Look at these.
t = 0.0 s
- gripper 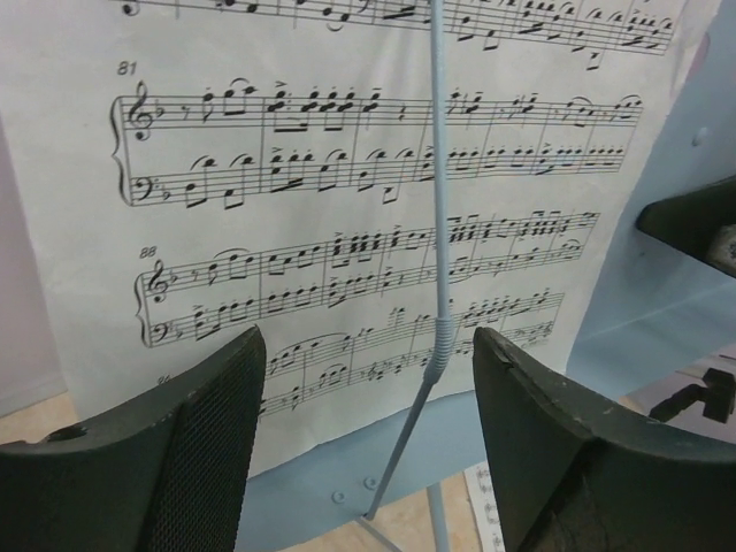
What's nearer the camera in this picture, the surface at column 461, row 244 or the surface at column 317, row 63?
The surface at column 317, row 63
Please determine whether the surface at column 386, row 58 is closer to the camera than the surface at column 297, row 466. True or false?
True
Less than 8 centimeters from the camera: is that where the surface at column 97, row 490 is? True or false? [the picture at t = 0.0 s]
True
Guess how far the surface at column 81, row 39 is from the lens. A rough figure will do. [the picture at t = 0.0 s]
9 centimeters
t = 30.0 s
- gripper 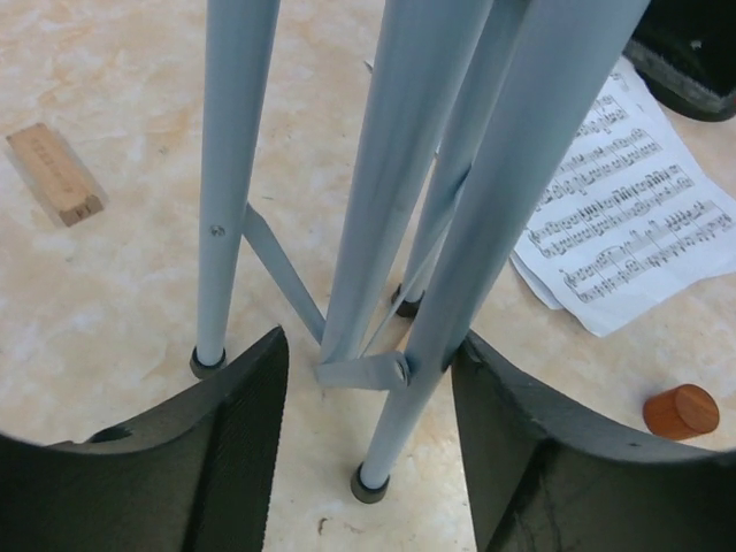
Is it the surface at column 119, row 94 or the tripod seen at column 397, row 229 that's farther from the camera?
The surface at column 119, row 94
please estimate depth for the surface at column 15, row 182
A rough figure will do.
32 centimeters
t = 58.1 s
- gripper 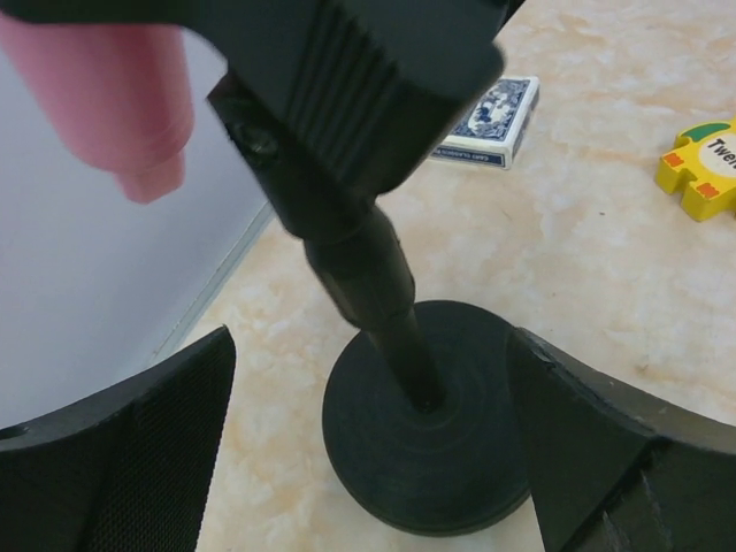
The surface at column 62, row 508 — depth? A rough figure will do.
6 centimeters
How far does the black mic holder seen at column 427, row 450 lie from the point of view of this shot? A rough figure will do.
21 centimeters
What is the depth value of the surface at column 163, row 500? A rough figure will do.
10 centimeters
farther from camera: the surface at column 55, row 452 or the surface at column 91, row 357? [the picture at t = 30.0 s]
The surface at column 91, row 357
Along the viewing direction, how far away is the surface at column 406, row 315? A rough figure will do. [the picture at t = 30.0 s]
32 centimeters
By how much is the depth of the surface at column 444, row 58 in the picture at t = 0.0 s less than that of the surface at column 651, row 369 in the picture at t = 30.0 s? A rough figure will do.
19 centimeters
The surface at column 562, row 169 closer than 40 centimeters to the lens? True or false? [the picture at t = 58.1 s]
True
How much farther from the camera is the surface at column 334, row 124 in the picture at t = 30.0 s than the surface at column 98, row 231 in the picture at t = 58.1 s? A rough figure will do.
9 centimeters
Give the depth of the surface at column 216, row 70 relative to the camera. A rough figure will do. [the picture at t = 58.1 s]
34 centimeters
